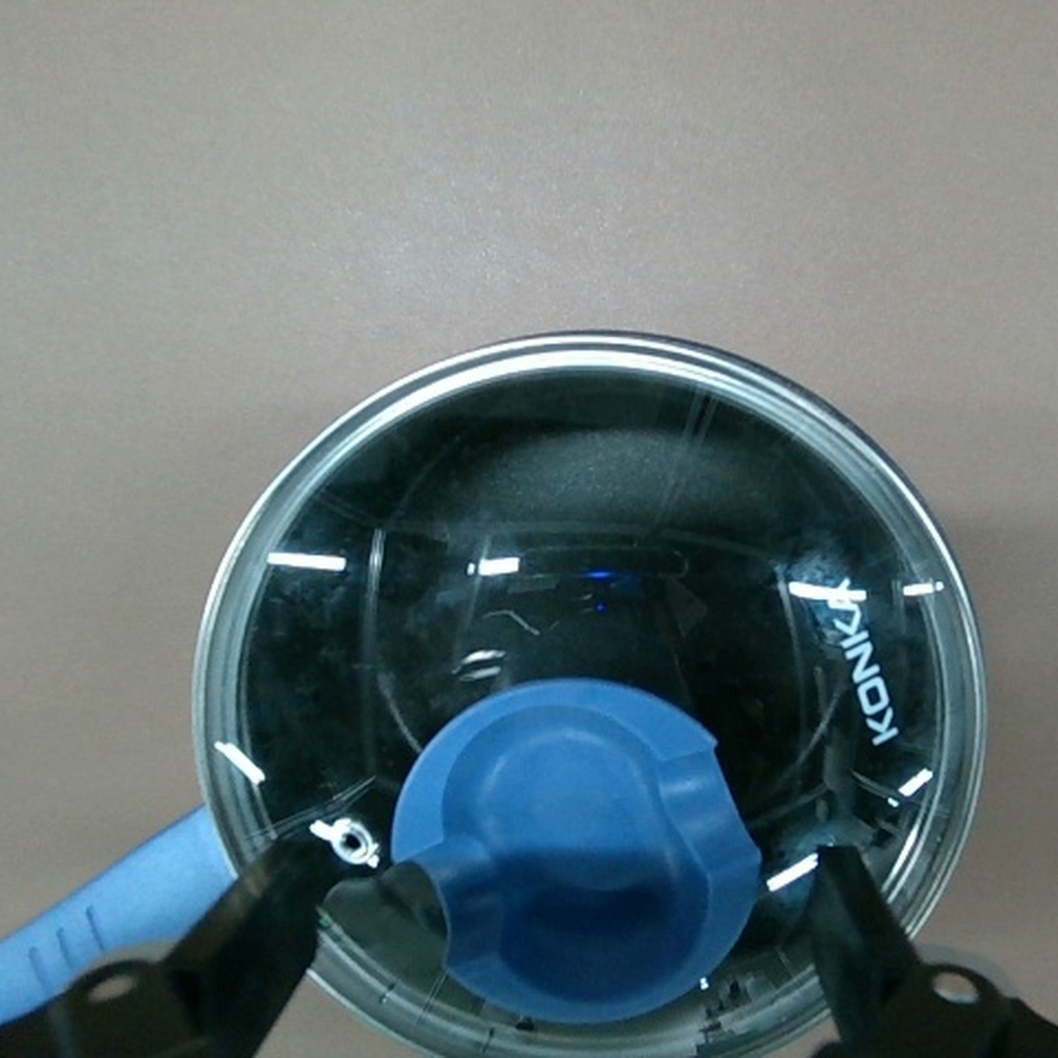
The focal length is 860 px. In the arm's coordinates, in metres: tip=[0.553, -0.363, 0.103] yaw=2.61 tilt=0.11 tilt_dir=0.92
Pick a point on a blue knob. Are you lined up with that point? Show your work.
Blue knob: pixel (565, 849)
Going straight down, the gripper lands at: (568, 861)
Offset right in the image: about 0.001 m
Offset up in the image: about 0.014 m
Image right, in the arm's axes = (cos(yaw), sin(yaw)) = (cos(2.61), sin(2.61)) = (-0.862, 0.507)
Image up, in the arm's axes = (-sin(yaw), cos(yaw)) = (-0.507, -0.862)
Move = offset right * image right + offset up * image up = 0.001 * (-0.862, 0.507) + 0.014 * (-0.507, -0.862) = (-0.008, -0.012) m
Target = tip + move = (0.553, -0.363) + (-0.008, -0.012) = (0.545, -0.375) m
Distance to move = sqrt((-0.008)^2 + (-0.012)^2) = 0.014 m
Lined up (within 0.02 m)? 0.014 < 0.02, so yes
